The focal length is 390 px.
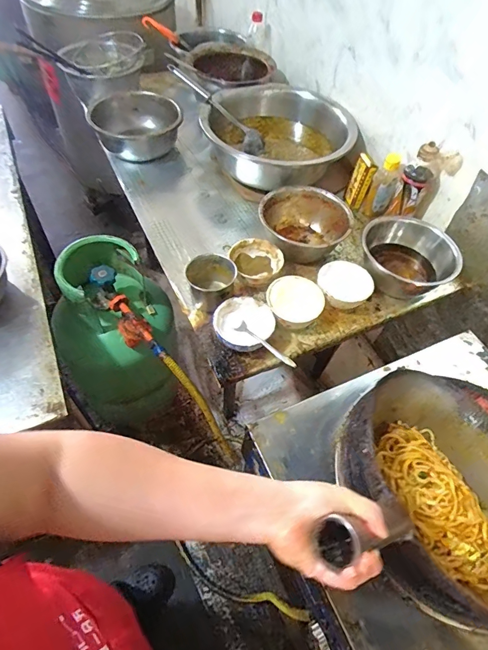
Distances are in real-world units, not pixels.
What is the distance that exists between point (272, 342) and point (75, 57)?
3.369 feet

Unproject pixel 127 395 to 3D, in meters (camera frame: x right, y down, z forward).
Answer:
(-0.325, 0.196, 1.096)

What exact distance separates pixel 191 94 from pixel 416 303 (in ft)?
3.03

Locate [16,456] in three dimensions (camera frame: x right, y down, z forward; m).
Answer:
(-0.157, 0.090, 0.272)

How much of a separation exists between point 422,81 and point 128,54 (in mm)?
782

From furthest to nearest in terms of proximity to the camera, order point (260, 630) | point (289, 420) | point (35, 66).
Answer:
point (35, 66) > point (260, 630) > point (289, 420)

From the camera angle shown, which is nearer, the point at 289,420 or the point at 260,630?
the point at 289,420

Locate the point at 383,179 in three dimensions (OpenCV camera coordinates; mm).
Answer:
(325, -339, 921)

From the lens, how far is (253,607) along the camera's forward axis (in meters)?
1.10

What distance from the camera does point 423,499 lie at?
0.54 m

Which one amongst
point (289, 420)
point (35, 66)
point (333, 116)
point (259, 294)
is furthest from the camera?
point (35, 66)

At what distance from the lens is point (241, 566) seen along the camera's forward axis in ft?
3.74

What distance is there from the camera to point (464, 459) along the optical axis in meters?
0.66

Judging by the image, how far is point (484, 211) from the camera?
2.564 feet

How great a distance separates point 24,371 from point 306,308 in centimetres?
51.4

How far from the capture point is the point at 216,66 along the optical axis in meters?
1.14

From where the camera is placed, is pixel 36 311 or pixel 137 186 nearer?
pixel 36 311

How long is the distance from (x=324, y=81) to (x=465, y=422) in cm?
90.9

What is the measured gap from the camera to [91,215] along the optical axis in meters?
1.77

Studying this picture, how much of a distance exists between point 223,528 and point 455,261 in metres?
0.70

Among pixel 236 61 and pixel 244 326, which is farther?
pixel 236 61

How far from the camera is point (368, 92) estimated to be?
0.96 m

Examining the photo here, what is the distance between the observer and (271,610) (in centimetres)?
109.1
